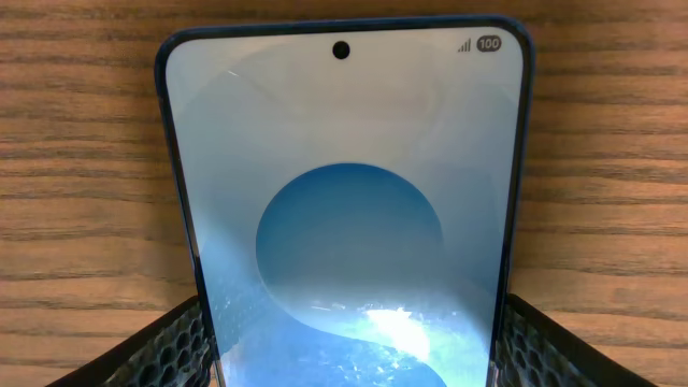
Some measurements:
Is the phone at pixel 345,123 inside 8 cm of the manipulator's finger tips? Write 1 for yes and 0 for no.

1

